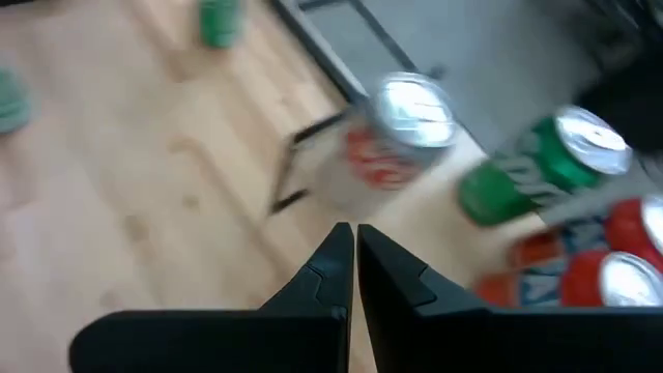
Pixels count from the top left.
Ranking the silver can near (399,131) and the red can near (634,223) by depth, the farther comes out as the red can.
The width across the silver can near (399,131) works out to 2 inches.
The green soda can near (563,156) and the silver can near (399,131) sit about 5 inches from each other.
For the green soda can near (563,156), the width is 2 inches.
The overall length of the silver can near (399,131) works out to 5 inches.
